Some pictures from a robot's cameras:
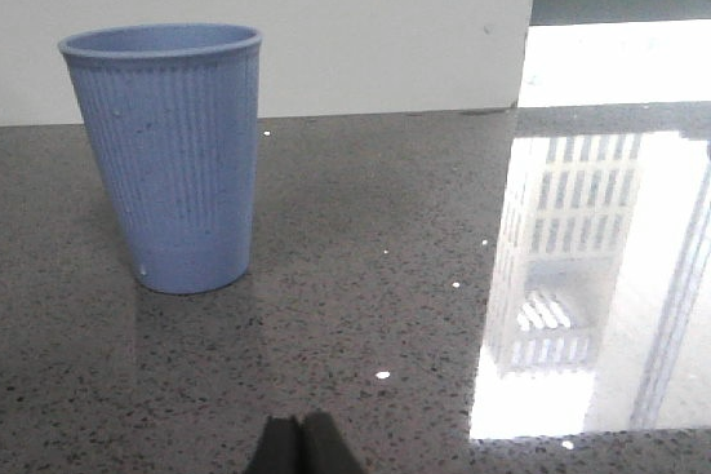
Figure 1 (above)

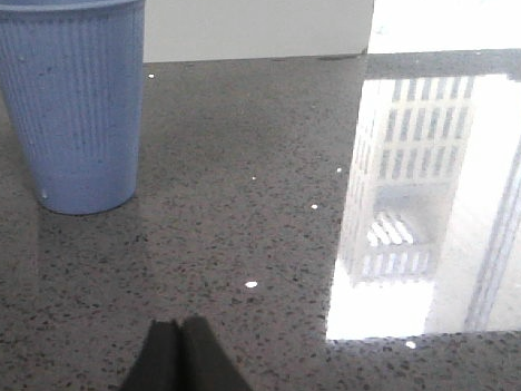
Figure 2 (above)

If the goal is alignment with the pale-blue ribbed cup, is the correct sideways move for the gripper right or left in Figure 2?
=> left
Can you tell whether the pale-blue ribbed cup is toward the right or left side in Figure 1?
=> left
